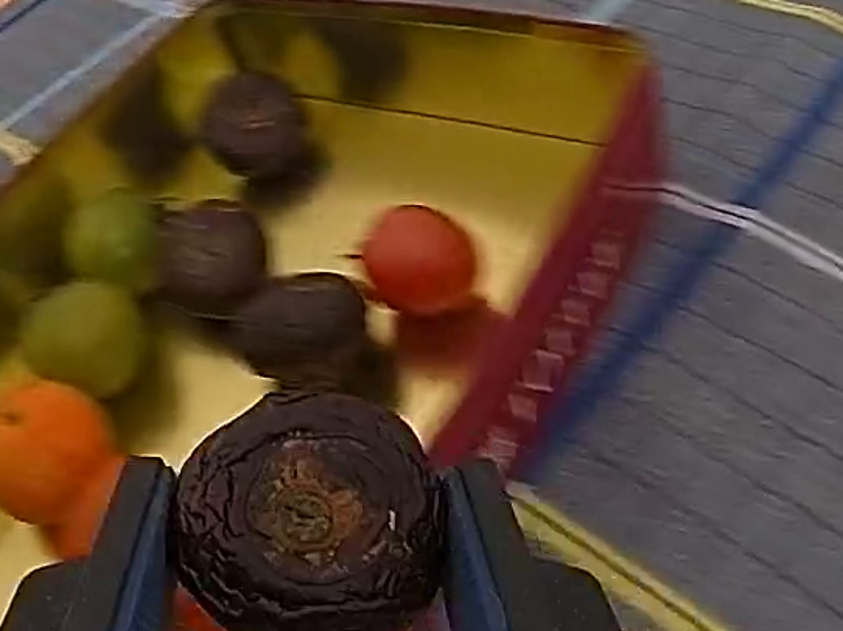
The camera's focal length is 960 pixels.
- Depth check: is the dark wrinkled fruit @ (308, 521) closer to or farther from the camera than the red tomato @ (420, 261) is? Answer closer or farther.
= closer
- On screen, must the dark wrinkled fruit @ (308, 521) move down or up to reach the red tomato @ (420, 261)?
= up
- Would the robot find the red tomato @ (420, 261) too wide for its fingers, which open to 2 centimeters?
= Yep.
